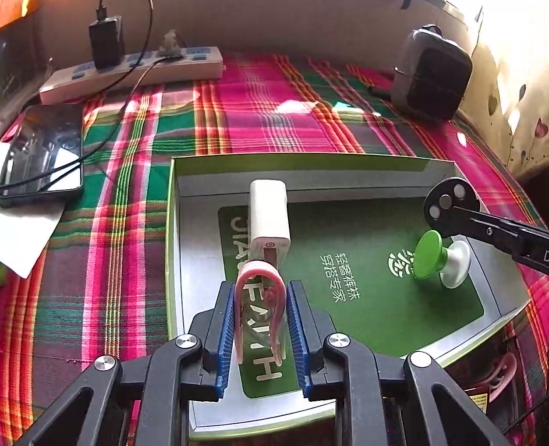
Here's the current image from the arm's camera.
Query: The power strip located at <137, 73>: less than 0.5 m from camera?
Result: yes
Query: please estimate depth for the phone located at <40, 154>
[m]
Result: approx. 0.155 m
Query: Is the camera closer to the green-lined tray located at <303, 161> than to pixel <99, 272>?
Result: no
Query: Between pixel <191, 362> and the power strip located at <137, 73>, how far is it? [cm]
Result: approx. 32.8 cm
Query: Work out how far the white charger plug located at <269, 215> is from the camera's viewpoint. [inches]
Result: approx. 5.4 in
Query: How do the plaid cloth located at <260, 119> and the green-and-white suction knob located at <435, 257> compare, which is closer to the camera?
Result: the green-and-white suction knob
